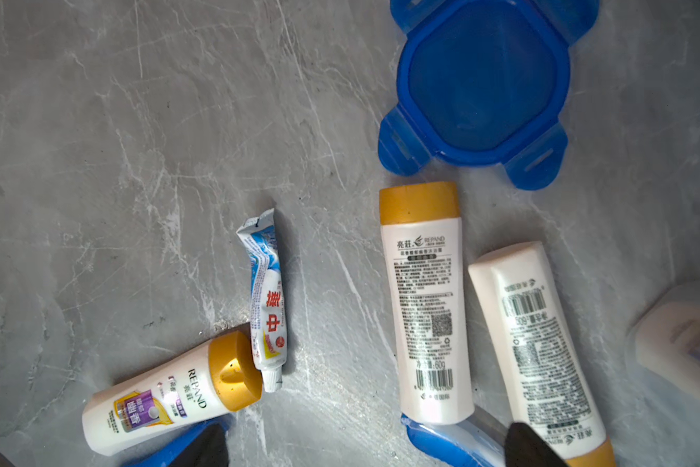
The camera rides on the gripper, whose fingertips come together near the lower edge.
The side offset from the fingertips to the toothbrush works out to 5.2 centimeters right.
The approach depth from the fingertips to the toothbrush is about 6.2 centimeters.
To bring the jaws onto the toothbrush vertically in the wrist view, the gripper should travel 9.8 centimeters down.
